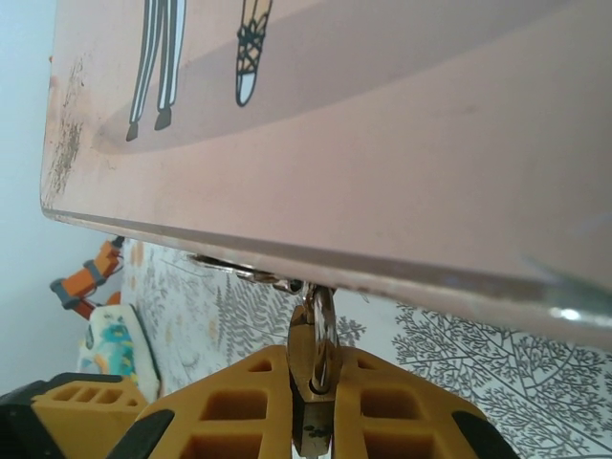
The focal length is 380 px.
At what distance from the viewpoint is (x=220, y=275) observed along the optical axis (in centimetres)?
29.2

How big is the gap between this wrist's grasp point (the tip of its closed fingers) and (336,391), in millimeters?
18

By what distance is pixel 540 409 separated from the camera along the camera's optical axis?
109 mm

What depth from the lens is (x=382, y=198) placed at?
5.3cm

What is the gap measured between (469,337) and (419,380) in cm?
6.4

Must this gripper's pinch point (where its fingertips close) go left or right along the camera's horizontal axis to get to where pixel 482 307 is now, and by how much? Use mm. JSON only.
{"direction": "right", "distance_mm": 20}

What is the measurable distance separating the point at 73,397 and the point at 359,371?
0.562 feet

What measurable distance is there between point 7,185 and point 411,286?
0.671m

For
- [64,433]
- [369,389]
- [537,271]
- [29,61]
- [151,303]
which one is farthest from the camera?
[29,61]

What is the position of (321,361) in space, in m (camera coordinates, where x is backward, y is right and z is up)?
(-0.078, 0.003, -0.028)

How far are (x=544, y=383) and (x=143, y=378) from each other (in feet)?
1.298

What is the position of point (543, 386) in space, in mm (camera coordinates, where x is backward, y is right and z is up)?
(-108, 69, -46)

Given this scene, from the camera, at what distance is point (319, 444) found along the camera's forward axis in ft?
0.269

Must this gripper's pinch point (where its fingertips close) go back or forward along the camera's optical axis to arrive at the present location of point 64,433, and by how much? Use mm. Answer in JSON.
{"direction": "forward", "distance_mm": 85}

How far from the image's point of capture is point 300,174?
0.064 metres

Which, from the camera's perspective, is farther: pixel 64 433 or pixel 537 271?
pixel 64 433

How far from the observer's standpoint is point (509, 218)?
0.138 ft

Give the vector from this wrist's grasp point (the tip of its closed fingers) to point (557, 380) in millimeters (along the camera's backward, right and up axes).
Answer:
(-12, 70, -9)

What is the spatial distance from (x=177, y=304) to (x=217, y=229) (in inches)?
12.54

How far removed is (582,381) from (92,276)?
0.672 metres

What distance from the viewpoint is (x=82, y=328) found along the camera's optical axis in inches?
24.48

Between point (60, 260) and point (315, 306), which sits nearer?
point (315, 306)

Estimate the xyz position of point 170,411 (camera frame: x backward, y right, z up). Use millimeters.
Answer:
(-63, -23, -31)

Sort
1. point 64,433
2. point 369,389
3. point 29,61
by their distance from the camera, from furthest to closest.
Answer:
point 29,61
point 64,433
point 369,389

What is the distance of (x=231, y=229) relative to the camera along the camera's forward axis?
7.7 centimetres

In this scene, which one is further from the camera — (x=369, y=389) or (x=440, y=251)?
(x=369, y=389)

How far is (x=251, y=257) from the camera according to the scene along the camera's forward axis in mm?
72
